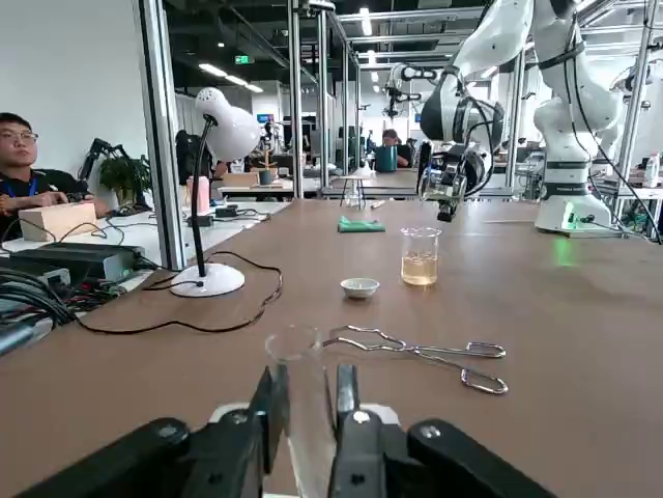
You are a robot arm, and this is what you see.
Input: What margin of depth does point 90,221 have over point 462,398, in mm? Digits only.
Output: 974
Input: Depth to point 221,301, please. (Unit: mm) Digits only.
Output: 698
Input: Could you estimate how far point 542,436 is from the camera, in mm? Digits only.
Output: 359
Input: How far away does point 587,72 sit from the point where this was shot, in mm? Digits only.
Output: 1039
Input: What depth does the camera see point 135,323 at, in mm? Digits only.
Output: 612
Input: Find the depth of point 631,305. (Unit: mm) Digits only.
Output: 648
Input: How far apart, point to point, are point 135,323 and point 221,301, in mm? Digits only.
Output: 141
